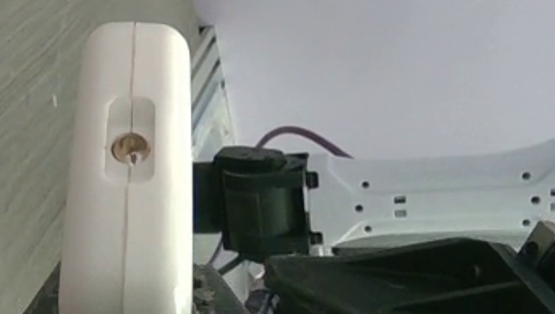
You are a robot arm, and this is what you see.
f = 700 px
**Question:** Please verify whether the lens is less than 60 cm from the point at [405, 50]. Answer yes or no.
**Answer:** No

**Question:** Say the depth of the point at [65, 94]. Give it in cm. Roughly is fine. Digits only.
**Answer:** 48

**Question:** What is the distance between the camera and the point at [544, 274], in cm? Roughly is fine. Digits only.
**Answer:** 25

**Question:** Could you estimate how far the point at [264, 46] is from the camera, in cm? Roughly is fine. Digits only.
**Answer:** 85

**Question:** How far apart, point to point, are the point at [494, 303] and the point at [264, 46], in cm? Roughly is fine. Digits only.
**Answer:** 65

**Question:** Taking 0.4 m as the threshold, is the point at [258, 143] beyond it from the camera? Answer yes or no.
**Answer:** Yes

